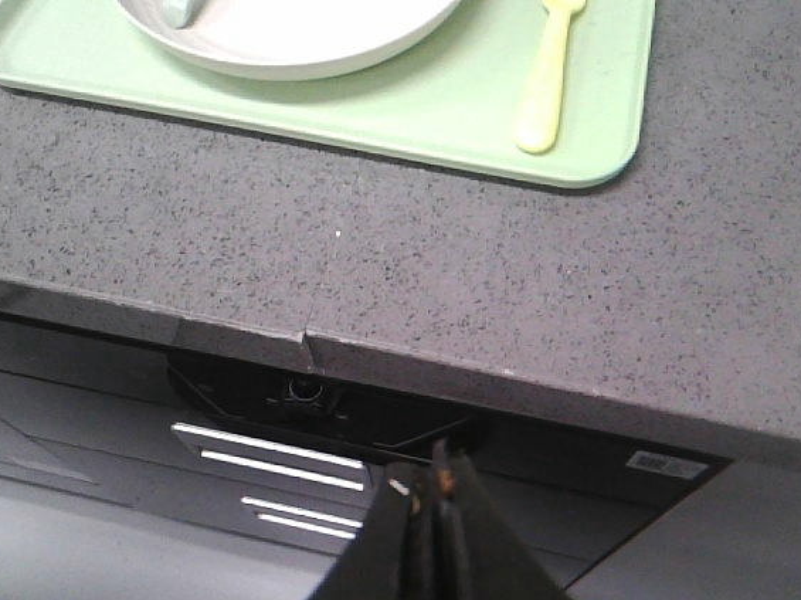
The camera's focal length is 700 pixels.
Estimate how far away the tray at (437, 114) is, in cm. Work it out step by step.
True span ≈ 32.8 cm
Opposite edges: (47, 94), (644, 94)
Span in the image = 644 - 47 = 597 px
Depth = focal length * true span / span in the image = 700 * 32.8 / 597 = 38.5 cm
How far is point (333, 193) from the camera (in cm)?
36.4
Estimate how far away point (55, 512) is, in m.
1.115
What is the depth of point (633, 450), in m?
0.422
